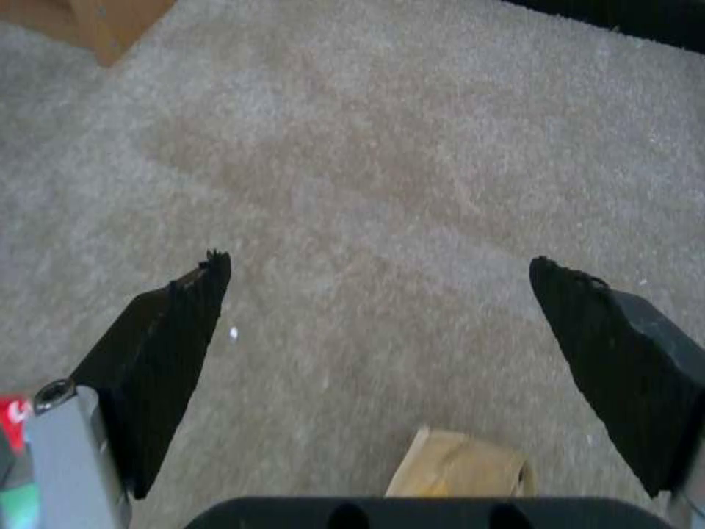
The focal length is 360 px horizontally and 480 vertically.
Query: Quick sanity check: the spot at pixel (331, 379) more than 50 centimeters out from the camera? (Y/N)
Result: N
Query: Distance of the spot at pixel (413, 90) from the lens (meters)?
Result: 0.430 meters
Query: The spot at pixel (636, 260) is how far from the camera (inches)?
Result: 13.0 inches
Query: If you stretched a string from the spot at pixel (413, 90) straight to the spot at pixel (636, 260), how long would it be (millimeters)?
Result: 264 millimeters
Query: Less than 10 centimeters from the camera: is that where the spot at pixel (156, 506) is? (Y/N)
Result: N
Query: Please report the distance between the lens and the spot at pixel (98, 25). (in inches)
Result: 15.9 inches
